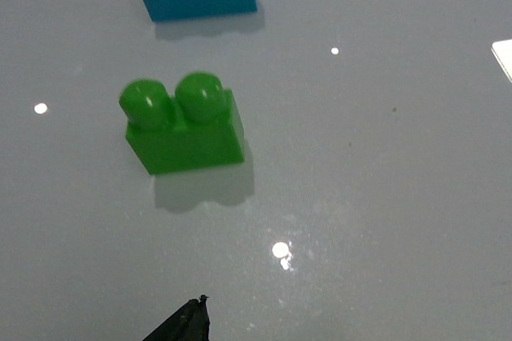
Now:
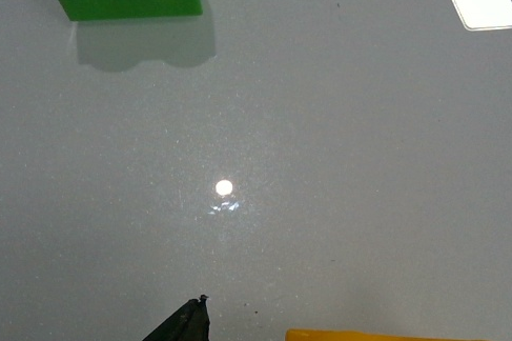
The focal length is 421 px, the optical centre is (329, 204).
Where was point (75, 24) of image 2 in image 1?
[153, 178]
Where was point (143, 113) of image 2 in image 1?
[200, 245]
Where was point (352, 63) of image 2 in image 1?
[361, 193]
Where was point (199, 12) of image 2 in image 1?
[241, 160]
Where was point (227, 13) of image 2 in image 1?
[263, 157]
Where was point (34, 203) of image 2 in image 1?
[122, 321]
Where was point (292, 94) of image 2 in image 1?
[313, 223]
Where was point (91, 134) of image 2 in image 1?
[162, 264]
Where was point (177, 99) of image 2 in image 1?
[224, 232]
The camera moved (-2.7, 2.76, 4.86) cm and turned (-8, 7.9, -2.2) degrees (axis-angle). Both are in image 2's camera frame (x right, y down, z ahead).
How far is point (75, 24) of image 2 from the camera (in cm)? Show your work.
In image 1: (153, 178)
Lens distortion: small
With the camera's turn undone = (153, 178) rotated by (8, -7.9, 2.2) degrees = (78, 105)
Disparity in y = 105 − 24 = 81 px
Pixels from centre = 105 − 204 = -99 px
Depth = (focal length × move down − pixels from centre × move ahead) / disparity = (421 × 2.76 − (-99) × 4.86) / 81 = (1161.96 − (-481.14)) / 81 = 1643.1 / 81 = 20.3 cm
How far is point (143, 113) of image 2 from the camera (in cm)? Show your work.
In image 1: (200, 245)
Lens distortion: small
With the camera's turn undone = (200, 245) rotated by (8, -7.9, 2.2) degrees = (133, 180)
Disparity in y = 180 − 113 = 67 px
Pixels from centre = 180 − 204 = -24 px
Depth = (focal length × move down − pixels from centre × move ahead) / disparity = (421 × 2.76 − (-24) × 4.86) / 67 = (1161.96 − (-116.64)) / 67 = 1278.6 / 67 = 19.1 cm
